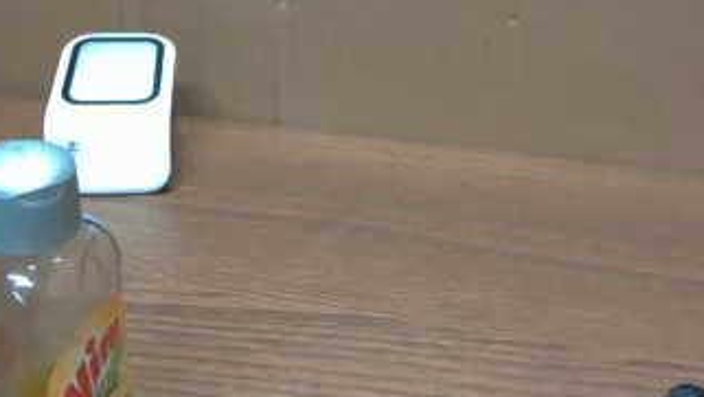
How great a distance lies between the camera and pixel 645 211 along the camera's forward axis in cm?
54.1

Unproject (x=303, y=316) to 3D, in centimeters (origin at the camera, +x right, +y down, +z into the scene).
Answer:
(-2.8, 6.7, 40.7)

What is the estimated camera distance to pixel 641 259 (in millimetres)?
481

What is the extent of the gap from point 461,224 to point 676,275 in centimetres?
14.0

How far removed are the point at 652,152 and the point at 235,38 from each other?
1.201 feet

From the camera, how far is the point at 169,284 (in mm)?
424

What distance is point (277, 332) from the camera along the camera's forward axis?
0.39 meters

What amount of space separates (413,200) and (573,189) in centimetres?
13.0

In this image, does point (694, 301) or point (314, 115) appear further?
point (314, 115)

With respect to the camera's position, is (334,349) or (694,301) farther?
(694,301)

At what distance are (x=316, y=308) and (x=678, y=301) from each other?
0.22 meters

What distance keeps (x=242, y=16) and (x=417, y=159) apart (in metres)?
0.20

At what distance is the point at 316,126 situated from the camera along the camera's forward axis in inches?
25.37

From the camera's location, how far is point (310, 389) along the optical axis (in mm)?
357

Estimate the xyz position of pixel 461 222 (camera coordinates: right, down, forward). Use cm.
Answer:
(7.7, 1.7, 51.2)

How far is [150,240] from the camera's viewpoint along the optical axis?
1.534 ft

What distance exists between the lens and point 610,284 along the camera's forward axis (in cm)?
45.3

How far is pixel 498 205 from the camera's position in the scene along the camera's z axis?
0.54 m

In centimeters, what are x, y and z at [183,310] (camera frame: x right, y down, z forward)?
(-9.6, 6.3, 40.4)

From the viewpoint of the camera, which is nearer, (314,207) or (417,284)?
(417,284)

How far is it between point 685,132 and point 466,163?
0.580 ft

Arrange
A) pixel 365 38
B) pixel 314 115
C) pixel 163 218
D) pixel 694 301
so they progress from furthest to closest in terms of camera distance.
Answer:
pixel 314 115 > pixel 365 38 > pixel 163 218 > pixel 694 301

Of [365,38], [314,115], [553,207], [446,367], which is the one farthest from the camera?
[314,115]
